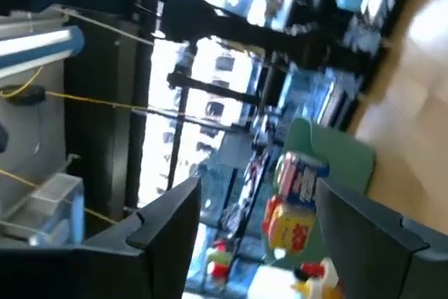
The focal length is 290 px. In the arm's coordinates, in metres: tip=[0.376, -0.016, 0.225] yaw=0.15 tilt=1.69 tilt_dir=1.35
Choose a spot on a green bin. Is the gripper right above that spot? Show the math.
Green bin: at (337, 155)
Going straight down, the gripper lands: right of the picture
Offset right in the picture ≈ 0.056 m, after correcting for the viewing angle (in raw pixels, the point is left of the landing spot)
Offset up in the picture ≈ 0.361 m
Picture right, in the arm's axes = (cos(yaw), sin(yaw)) = (cos(0.15), sin(0.15)) = (0.989, 0.149)
Picture up, in the arm's axes = (-sin(yaw), cos(yaw)) = (-0.149, 0.989)
Move = offset right * picture right + offset up * picture up = 0.056 * (0.989, 0.149) + 0.361 * (-0.149, 0.989) = (0.002, 0.365) m
Goal = tip + move = (0.376, -0.016) + (0.002, 0.365) = (0.378, 0.349) m
Distance to move = sqrt(0.002^2 + 0.365^2) = 0.365 m
Lined up (within 0.02 m)? 0.365 >= 0.02, so no
